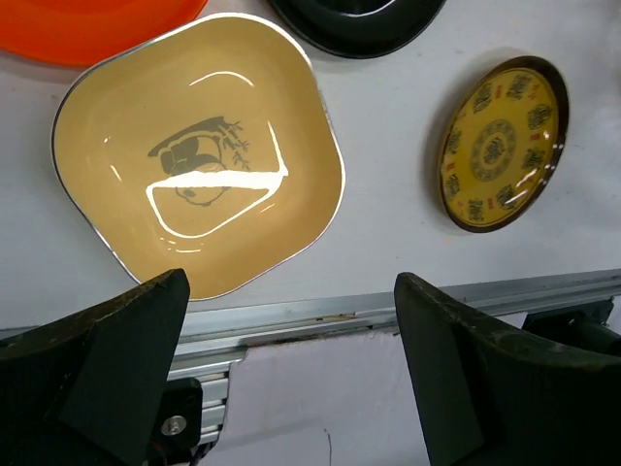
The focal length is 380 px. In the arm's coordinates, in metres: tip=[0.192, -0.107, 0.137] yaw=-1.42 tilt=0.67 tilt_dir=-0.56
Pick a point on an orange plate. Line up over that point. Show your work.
Orange plate: pixel (74, 33)
Going straight down, the gripper lands at: (212, 198)
Error right in the picture ~ -0.062 m
Error up in the picture ~ 0.093 m
Picture right, in the arm's axes = (cos(yaw), sin(yaw)) = (cos(-1.42), sin(-1.42)) = (0.150, -0.989)
Picture up, in the arm's axes = (-sin(yaw), cos(yaw)) = (0.989, 0.150)
Move = error right * picture right + error up * picture up = -0.062 * (0.150, -0.989) + 0.093 * (0.989, 0.150) = (0.083, 0.075) m
New position = tip + move = (0.192, -0.107) + (0.083, 0.075) = (0.275, -0.032) m
Distance to move = sqrt(0.083**2 + 0.075**2) = 0.112 m
Already lined up (within 0.02 m)? 0.112 >= 0.02, so no
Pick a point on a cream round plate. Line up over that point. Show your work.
Cream round plate: pixel (197, 155)
Going straight down, the gripper lands at: (212, 198)
Error right in the picture ~ -0.007 m
Error up in the picture ~ 0.028 m
Picture right, in the arm's axes = (cos(yaw), sin(yaw)) = (cos(-1.42), sin(-1.42)) = (0.150, -0.989)
Picture up, in the arm's axes = (-sin(yaw), cos(yaw)) = (0.989, 0.150)
Move = error right * picture right + error up * picture up = -0.007 * (0.150, -0.989) + 0.028 * (0.989, 0.150) = (0.027, 0.011) m
New position = tip + move = (0.192, -0.107) + (0.027, 0.011) = (0.219, -0.096) m
Distance to move = sqrt(0.027**2 + 0.011**2) = 0.029 m
Already lined up (within 0.02 m)? 0.029 >= 0.02, so no
